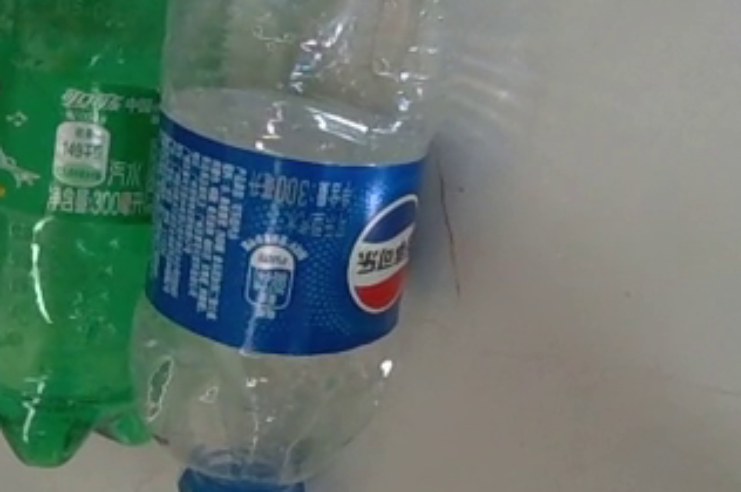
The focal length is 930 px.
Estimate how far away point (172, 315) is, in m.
0.19
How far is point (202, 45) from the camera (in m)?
0.17
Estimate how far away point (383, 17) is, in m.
0.17
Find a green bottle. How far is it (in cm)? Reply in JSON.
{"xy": [52, 94], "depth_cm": 19.1}
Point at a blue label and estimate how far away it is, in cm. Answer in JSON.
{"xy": [282, 256], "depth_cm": 17.9}
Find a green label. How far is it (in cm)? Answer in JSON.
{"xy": [36, 141], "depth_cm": 19.3}
